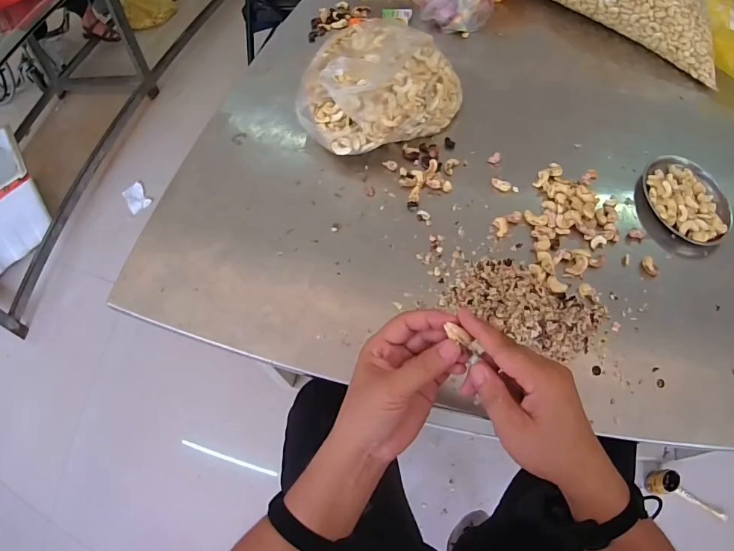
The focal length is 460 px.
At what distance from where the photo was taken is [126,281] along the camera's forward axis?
496 millimetres

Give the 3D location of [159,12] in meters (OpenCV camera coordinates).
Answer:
(-0.992, -1.216, 1.744)

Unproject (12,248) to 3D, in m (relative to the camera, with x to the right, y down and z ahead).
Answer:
(-1.211, -0.073, 1.222)

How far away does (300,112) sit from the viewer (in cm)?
55.4

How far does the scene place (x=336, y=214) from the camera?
1.703 ft

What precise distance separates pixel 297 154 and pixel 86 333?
97.2 cm

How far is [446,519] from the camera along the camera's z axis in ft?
3.088

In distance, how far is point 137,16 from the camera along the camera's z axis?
1876 millimetres

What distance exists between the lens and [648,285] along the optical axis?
45.4 centimetres

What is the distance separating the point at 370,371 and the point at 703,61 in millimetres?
767

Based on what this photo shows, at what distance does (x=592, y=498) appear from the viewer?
10.78 inches

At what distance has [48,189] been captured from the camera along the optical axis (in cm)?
140.2

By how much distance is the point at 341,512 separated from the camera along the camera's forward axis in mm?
342

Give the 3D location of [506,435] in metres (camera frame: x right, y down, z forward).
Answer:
(0.097, 0.113, 0.300)

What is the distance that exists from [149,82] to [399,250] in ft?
5.000
